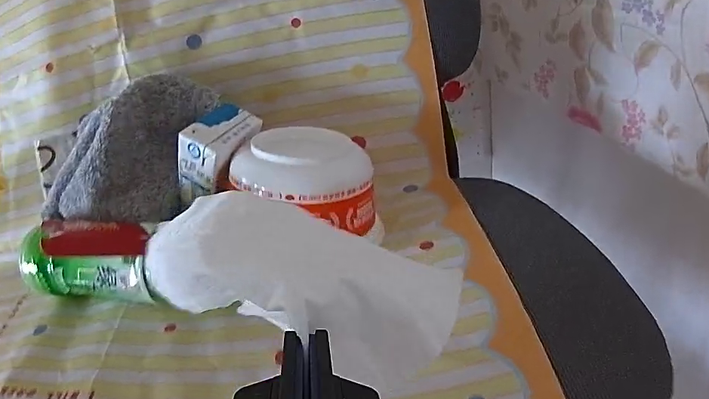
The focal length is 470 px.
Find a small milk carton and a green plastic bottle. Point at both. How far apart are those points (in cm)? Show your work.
Small milk carton: at (214, 156), depth: about 35.8 cm
Green plastic bottle: at (78, 273), depth: about 34.9 cm
Difference across the image: about 14.7 cm
Depth difference = 35.8 - 34.9 = 0.9 cm
Total distance = sqrt(difference across the image^2 + depth difference^2) = sqrt(14.7^2 + 0.9^2) = 14.7 cm
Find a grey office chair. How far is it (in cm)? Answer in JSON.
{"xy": [562, 276], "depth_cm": 28.8}
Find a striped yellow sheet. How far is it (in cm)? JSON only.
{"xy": [221, 20], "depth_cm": 41.4}
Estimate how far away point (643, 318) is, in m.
0.237
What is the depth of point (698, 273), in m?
0.429
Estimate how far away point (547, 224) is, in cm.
34.0
